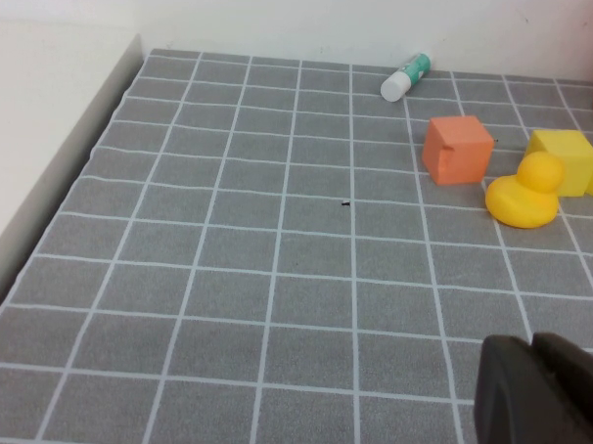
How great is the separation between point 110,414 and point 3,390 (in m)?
0.06

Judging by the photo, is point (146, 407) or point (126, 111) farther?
point (126, 111)

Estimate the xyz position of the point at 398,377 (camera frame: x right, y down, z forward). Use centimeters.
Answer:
(5.4, 8.2, 31.2)

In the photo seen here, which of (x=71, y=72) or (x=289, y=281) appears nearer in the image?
(x=289, y=281)

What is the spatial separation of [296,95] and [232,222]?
0.621 feet

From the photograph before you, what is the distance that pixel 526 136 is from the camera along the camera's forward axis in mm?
503

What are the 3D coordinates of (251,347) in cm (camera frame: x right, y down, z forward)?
(-2.4, 6.9, 32.3)

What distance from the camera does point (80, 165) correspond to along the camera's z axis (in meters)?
0.47

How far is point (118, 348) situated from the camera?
0.32 m

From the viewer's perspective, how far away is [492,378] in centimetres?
10.3

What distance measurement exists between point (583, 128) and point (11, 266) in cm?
46.4

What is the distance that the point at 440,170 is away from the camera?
0.44 m

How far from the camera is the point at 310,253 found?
382 millimetres

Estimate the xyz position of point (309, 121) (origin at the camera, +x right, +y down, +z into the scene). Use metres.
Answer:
(0.011, -0.087, 0.511)

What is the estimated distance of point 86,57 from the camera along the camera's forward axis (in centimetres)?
55.9

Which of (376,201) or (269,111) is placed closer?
(376,201)

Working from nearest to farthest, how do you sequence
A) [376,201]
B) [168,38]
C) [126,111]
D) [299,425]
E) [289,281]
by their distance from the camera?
[299,425] → [289,281] → [376,201] → [126,111] → [168,38]

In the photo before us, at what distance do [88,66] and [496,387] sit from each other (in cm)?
52.7

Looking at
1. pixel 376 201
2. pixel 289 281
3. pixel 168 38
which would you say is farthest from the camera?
pixel 168 38

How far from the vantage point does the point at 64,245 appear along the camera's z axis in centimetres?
37.9

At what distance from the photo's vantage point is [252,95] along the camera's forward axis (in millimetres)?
542

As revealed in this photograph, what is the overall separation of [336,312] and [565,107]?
33.7cm

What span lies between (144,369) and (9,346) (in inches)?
2.96
